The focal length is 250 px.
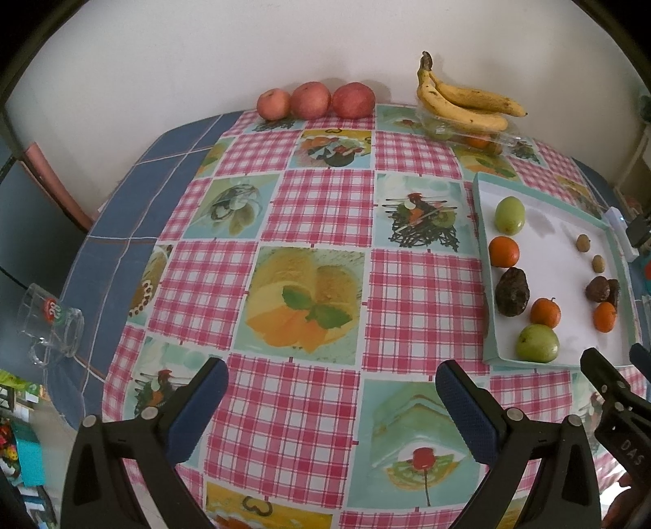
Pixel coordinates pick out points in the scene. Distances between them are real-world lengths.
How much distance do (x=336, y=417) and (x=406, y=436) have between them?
62mm

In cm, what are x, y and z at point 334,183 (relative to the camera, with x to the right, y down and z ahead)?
(0.7, -13.4, 30.8)

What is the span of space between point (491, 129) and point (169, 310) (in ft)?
1.739

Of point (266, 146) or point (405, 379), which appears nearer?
point (405, 379)

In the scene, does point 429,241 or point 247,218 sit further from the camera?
point 247,218

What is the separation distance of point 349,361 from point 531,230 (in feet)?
0.950

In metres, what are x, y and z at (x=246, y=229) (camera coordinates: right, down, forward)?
(-0.101, -0.069, 0.289)

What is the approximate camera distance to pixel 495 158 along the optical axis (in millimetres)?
318

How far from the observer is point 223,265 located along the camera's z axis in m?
0.268

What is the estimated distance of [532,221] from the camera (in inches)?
9.94

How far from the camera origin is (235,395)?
0.202 m

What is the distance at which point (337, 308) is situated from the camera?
23.5cm

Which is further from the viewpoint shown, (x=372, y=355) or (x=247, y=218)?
(x=247, y=218)

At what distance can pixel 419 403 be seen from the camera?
0.619 ft

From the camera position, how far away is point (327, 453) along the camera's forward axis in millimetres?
174

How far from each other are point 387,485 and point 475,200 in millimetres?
317

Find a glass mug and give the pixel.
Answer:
(51, 323)

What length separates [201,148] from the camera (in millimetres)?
405
